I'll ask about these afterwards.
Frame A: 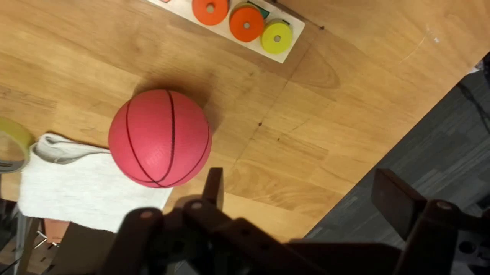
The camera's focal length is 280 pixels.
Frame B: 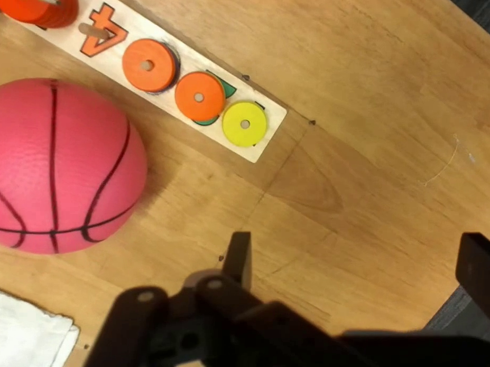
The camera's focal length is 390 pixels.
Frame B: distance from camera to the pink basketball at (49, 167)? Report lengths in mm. approx. 223 mm
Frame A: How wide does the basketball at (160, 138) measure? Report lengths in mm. approx. 114 mm
